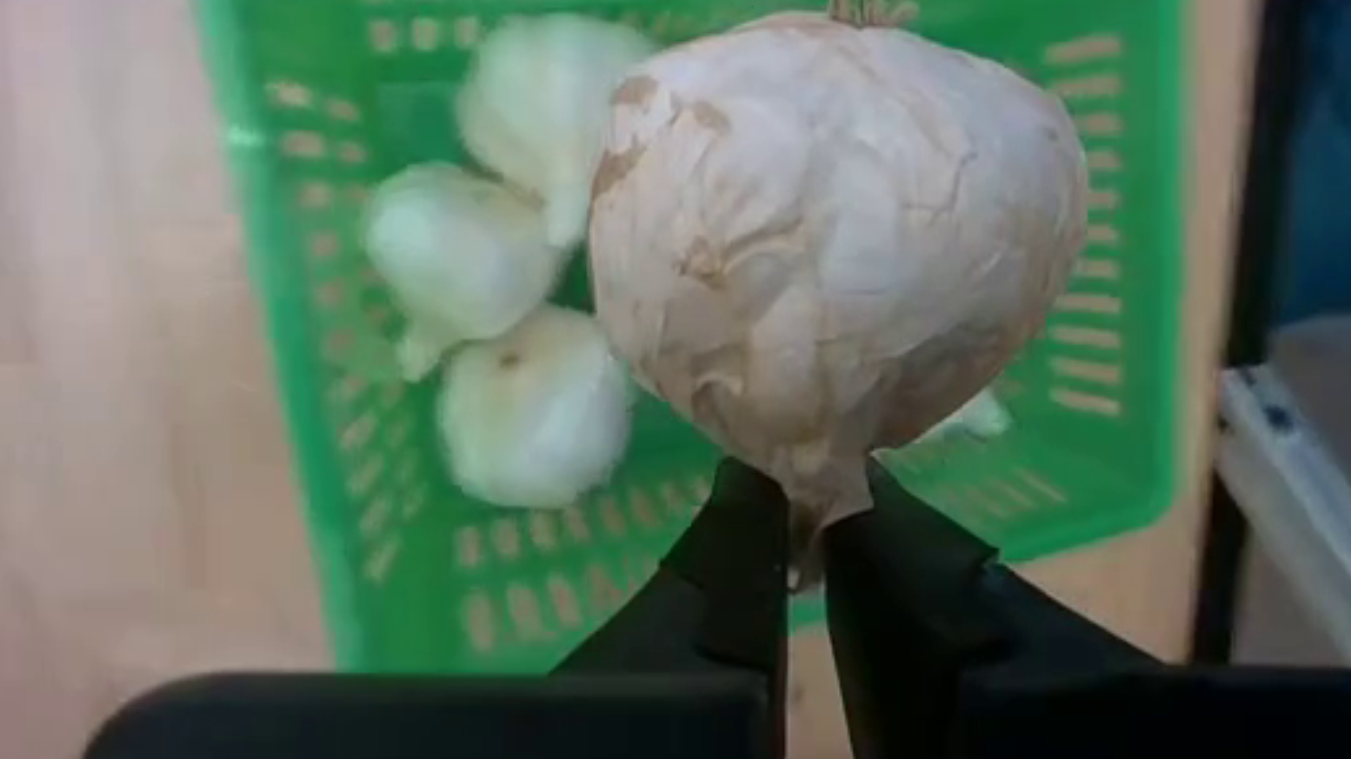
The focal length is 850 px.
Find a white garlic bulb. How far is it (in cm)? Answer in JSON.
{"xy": [535, 400], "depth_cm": 13.8}
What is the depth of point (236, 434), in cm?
15.9
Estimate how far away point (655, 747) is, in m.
0.04
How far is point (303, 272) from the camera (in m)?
0.11
